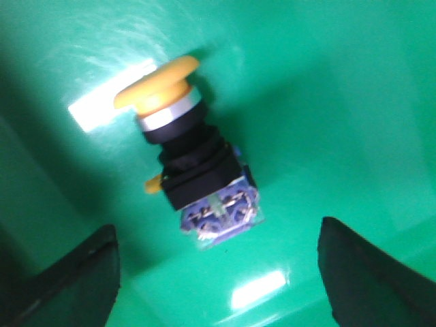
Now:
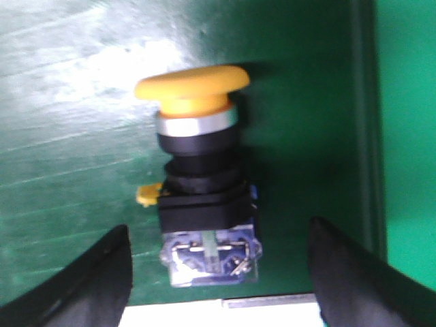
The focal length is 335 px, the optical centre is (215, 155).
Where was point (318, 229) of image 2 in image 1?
on the gripper
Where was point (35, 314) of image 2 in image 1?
on the gripper
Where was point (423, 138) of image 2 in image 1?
[151, 159]
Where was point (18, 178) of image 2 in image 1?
out of view
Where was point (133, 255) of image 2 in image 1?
on the gripper
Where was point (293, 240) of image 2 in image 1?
on the gripper
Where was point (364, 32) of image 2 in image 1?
out of view
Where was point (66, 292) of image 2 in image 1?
on the gripper
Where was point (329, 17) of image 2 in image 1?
out of view
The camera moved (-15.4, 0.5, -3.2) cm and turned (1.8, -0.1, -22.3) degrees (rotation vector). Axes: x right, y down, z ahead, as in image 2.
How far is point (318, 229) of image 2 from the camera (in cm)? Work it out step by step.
Match in image 1: it moves with the camera, so can't triangulate
Depth ≈ 10.2 cm
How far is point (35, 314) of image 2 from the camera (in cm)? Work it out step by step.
Match in image 1: it moves with the camera, so can't triangulate
Depth ≈ 6.5 cm
